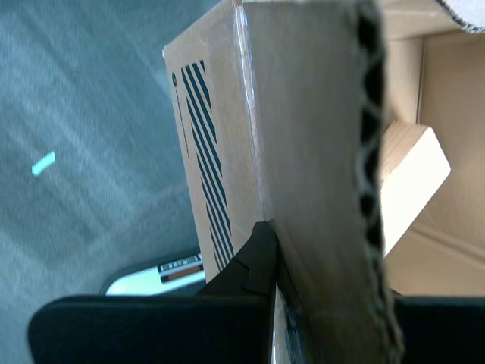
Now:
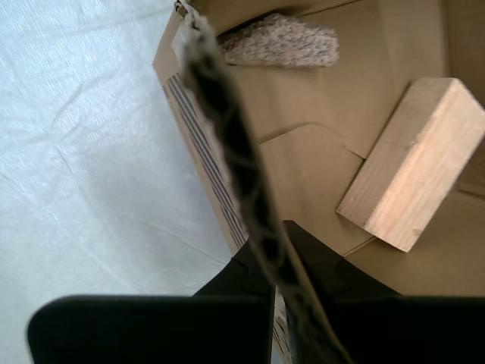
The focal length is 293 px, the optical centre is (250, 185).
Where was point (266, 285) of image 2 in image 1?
on the gripper
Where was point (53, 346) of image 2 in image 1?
on the gripper
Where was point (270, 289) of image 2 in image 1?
on the gripper
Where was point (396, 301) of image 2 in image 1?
on the gripper
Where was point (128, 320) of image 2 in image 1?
on the gripper
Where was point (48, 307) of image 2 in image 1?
on the gripper
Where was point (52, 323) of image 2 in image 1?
on the gripper
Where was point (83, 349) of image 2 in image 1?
on the gripper
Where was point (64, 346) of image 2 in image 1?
on the gripper
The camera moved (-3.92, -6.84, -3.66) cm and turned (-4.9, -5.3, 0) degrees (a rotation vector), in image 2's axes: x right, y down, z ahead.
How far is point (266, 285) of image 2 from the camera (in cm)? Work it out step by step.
Same point in image 1: it moves with the camera, so can't triangulate
Depth by eye ≈ 5.8 cm
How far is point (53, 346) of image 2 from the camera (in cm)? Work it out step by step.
Same point in image 1: it moves with the camera, so can't triangulate
Depth by eye ≈ 3.3 cm
